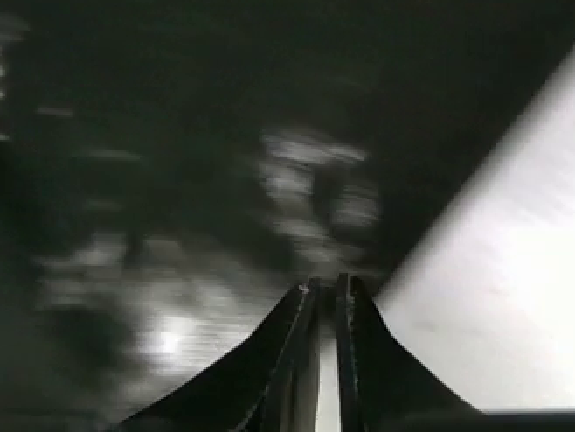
does pixel 207,128 sit further than 30 cm away from the lens
Answer: no
I'm trying to tell which is farther from the camera, pixel 175,352 or pixel 369,305.
Answer: pixel 175,352
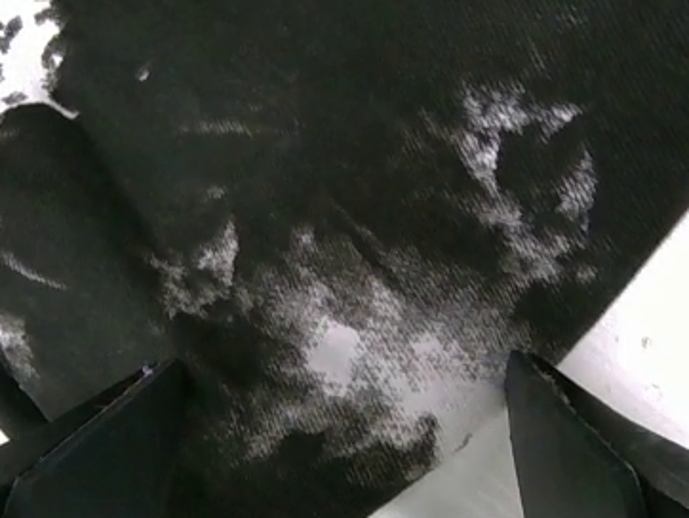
does pixel 210,294 sit further than 30 cm away from the lens
Answer: no
I'm trying to tell which is farther from the camera, pixel 157,492 or pixel 101,0.
Answer: pixel 101,0
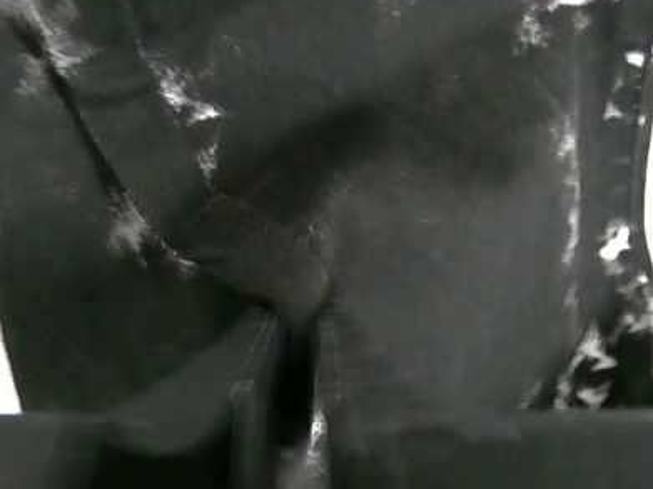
does pixel 558,256 sit further than 30 cm away from the lens
Answer: no
I'm trying to tell which is farther from the camera, pixel 242,466 or pixel 284,100.
Answer: pixel 284,100
